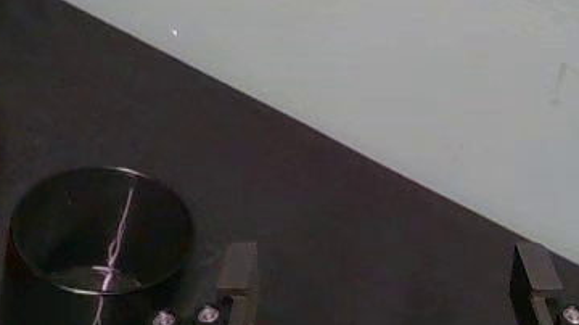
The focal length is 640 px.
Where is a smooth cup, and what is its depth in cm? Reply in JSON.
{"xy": [100, 235], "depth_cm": 27.0}
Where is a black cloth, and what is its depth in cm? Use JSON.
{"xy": [383, 275], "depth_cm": 34.2}
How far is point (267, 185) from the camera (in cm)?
37.2
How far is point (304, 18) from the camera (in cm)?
42.5
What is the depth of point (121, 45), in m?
0.447
